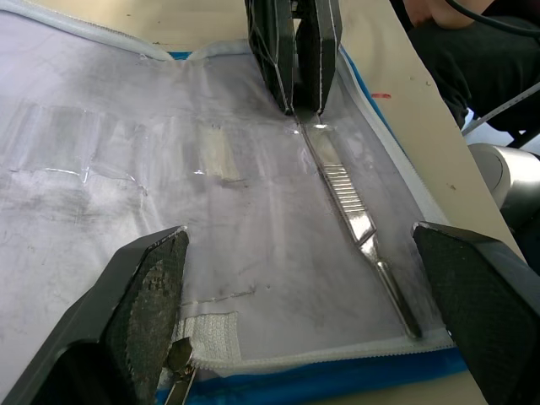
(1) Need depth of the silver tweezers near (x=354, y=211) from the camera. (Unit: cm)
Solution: The camera is separated from the silver tweezers near (x=354, y=211) by 11.1 cm.
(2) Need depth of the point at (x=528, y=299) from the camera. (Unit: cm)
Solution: The camera is separated from the point at (x=528, y=299) by 5.8 cm.
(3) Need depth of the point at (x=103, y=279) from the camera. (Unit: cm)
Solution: The camera is separated from the point at (x=103, y=279) by 6.6 cm.
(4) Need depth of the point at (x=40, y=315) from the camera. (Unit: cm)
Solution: The camera is separated from the point at (x=40, y=315) by 8.2 cm.
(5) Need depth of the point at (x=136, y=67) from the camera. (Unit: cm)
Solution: The camera is separated from the point at (x=136, y=67) by 15.3 cm.
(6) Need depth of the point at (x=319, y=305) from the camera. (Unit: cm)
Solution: The camera is separated from the point at (x=319, y=305) by 9.1 cm.
